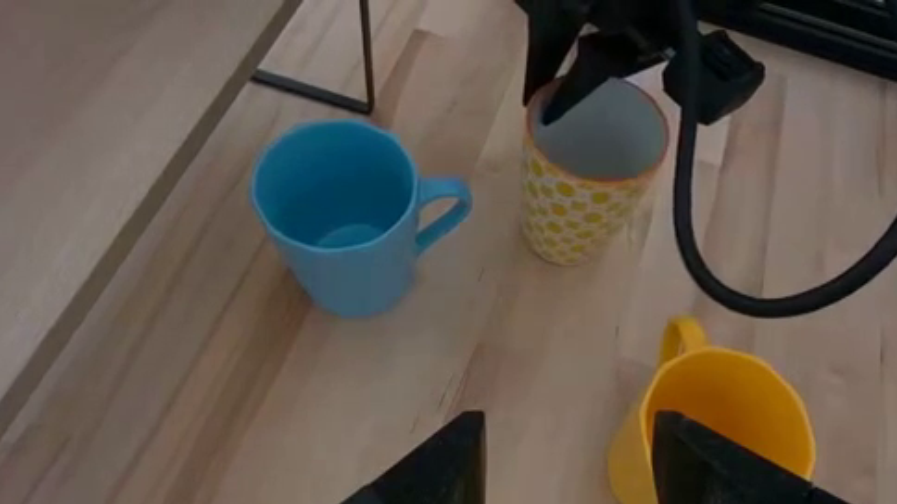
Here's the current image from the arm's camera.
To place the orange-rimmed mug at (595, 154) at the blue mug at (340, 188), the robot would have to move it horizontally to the left in the image.
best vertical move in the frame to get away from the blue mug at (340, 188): down
